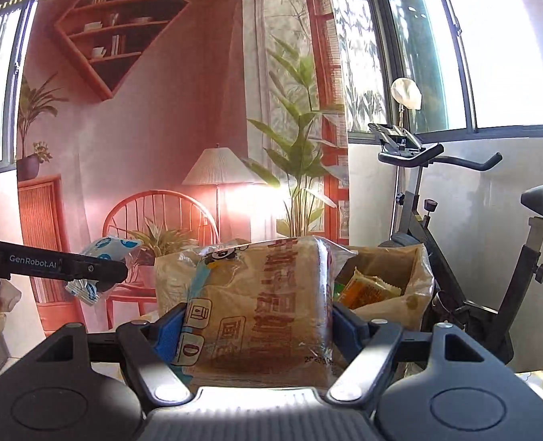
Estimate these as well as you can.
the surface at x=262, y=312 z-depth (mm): 115
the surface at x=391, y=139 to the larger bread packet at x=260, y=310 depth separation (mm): 1054
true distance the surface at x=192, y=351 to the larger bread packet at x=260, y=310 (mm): 32
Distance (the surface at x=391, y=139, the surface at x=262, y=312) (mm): 1236
